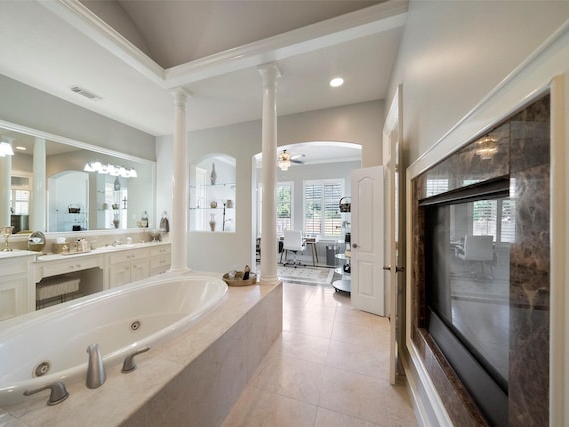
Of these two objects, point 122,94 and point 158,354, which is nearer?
point 158,354

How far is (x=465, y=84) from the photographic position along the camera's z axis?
1014 mm

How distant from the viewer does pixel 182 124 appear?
3.04 m

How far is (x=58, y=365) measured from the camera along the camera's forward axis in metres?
1.48

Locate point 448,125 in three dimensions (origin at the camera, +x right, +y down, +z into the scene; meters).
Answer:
(0.80, -0.43, 1.17)

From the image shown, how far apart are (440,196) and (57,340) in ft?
8.53

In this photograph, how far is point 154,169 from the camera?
4562 millimetres

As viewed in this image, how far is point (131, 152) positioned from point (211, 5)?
10.3 ft

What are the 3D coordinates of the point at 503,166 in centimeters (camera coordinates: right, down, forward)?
(66, -14, 73)

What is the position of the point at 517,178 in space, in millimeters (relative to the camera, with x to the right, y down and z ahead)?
(644, -97, 672)

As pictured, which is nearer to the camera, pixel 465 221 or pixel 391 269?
pixel 465 221

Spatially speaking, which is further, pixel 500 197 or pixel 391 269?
pixel 391 269

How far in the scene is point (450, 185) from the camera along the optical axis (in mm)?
1087

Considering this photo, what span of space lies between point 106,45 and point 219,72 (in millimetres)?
1061

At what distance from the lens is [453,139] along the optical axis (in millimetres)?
1043

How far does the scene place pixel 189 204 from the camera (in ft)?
14.0

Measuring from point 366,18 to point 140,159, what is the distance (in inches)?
167

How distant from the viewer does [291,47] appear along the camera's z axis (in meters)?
2.17

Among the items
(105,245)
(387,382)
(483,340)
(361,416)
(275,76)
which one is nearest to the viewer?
(483,340)

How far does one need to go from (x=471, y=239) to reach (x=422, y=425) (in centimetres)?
126

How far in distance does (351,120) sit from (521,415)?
3347 mm

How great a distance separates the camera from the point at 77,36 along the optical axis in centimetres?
202

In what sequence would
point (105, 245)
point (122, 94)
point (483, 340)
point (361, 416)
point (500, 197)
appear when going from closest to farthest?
point (500, 197) < point (483, 340) < point (361, 416) < point (122, 94) < point (105, 245)
